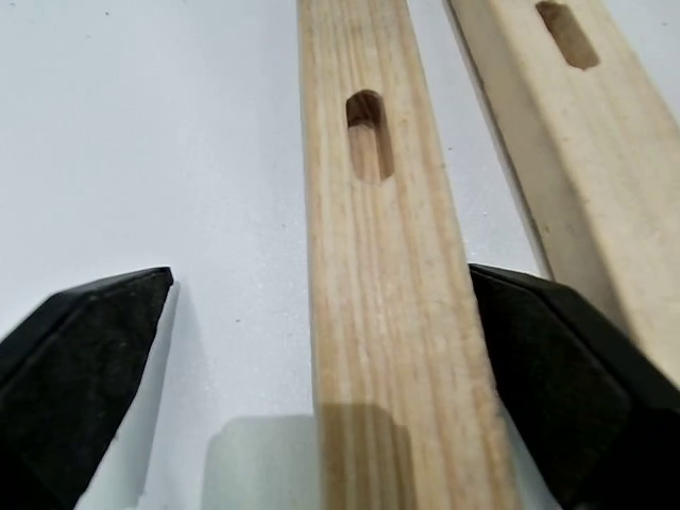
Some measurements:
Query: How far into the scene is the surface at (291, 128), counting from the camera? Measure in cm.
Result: 12.3 centimeters
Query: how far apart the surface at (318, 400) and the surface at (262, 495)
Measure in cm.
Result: 4.6 centimeters
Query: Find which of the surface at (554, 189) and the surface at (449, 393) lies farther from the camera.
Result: the surface at (554, 189)
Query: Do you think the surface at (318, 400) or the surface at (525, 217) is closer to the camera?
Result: the surface at (318, 400)
